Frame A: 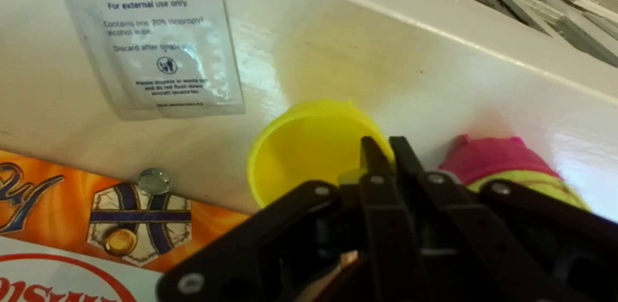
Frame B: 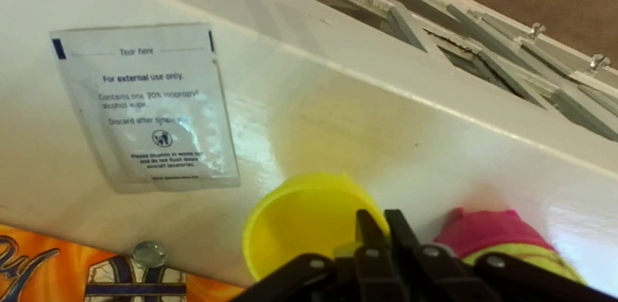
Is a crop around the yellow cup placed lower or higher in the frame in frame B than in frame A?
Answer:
lower
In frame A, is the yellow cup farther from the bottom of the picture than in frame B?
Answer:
yes
